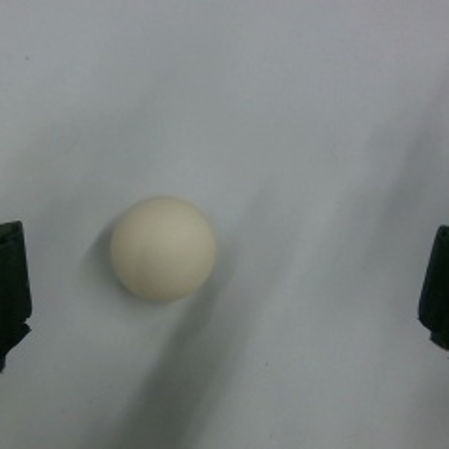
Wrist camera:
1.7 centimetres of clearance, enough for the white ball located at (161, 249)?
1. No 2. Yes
1.
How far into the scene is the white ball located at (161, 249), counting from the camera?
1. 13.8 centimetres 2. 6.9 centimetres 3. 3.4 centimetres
1.
